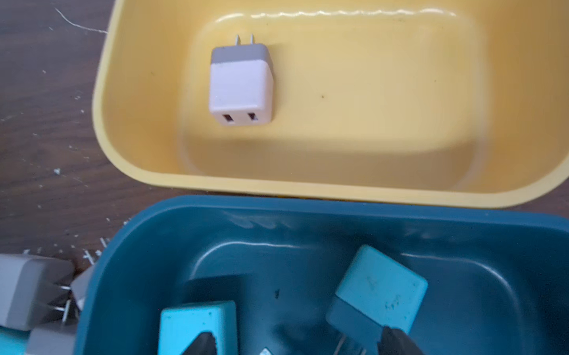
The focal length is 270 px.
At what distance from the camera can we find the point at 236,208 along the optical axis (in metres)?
0.13

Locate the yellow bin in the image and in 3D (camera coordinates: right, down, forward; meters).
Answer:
(309, 190), at (0.012, 0.006, 0.127)

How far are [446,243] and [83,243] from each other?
0.861 feet

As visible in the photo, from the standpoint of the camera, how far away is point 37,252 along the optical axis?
217 mm

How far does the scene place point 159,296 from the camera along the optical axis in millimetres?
168

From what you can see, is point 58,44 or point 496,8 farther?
point 58,44

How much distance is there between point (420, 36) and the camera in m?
0.21

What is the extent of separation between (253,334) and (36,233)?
0.20 metres

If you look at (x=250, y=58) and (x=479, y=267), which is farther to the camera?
(x=250, y=58)

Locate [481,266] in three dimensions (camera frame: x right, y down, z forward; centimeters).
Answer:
(12.3, 5.2, 16.1)

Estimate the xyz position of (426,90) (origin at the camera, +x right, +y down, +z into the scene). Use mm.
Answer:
(105, -59, 198)

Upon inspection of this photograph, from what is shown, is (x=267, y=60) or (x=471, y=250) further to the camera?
(x=267, y=60)

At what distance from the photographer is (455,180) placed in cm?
17.6

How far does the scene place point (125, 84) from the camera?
0.17 metres

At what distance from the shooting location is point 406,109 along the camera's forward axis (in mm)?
197

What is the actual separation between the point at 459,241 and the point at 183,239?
16.4 centimetres

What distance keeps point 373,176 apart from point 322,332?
10.3 cm

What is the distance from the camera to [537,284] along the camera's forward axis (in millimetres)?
145
